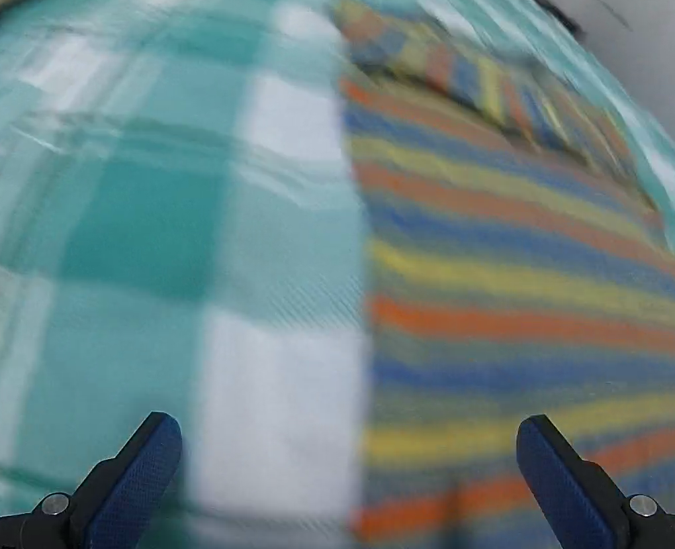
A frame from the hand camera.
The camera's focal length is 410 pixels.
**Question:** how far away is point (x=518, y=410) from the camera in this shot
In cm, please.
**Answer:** approx. 17 cm

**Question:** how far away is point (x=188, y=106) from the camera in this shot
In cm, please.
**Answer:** approx. 21 cm

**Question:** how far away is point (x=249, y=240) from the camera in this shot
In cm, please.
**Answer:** approx. 18 cm

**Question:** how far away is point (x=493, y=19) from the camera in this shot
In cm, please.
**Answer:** approx. 59 cm

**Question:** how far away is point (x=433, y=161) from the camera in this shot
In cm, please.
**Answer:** approx. 25 cm

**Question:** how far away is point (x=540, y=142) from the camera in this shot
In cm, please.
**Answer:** approx. 33 cm

